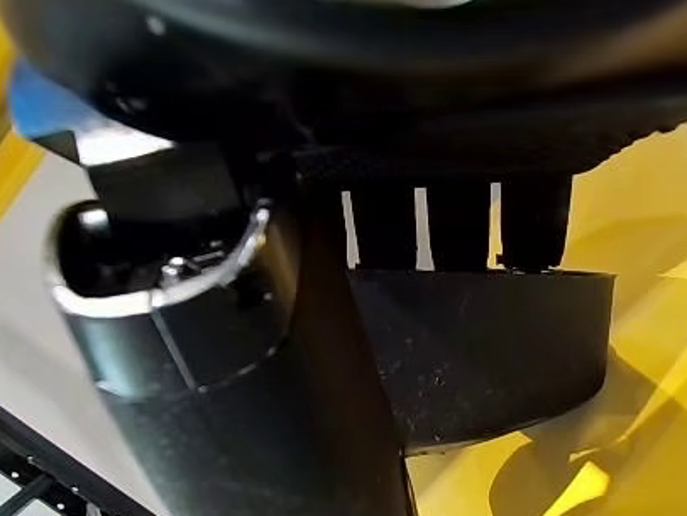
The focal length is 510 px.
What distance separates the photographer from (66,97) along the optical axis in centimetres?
6.7

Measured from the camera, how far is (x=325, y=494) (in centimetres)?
6.9

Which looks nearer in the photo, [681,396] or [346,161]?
[346,161]

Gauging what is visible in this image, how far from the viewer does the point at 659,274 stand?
15.2 cm

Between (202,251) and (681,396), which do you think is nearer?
(202,251)

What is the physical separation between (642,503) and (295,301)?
0.305ft

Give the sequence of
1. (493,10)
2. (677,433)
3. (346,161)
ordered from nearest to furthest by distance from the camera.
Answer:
(493,10), (346,161), (677,433)

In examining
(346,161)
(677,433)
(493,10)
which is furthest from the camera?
(677,433)

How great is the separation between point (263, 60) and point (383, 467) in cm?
5.7

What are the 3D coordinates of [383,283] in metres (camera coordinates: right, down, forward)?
(0.007, 0.005, 0.092)

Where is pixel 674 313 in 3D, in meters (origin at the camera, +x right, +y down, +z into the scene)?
(0.093, 0.016, 0.133)

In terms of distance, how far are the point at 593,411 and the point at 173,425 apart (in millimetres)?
116

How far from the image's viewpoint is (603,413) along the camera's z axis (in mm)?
129

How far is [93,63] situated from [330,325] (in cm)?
3.9

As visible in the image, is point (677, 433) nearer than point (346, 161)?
No

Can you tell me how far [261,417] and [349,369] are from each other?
13 millimetres

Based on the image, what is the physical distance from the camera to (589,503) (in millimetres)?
112

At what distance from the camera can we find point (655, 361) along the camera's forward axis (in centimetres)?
12.7

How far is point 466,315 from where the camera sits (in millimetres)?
100

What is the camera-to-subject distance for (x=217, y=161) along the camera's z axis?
6.3 cm

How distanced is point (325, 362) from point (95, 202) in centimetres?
3.7

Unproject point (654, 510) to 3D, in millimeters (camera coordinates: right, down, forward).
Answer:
(66, 53, 97)

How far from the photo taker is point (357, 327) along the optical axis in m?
0.072
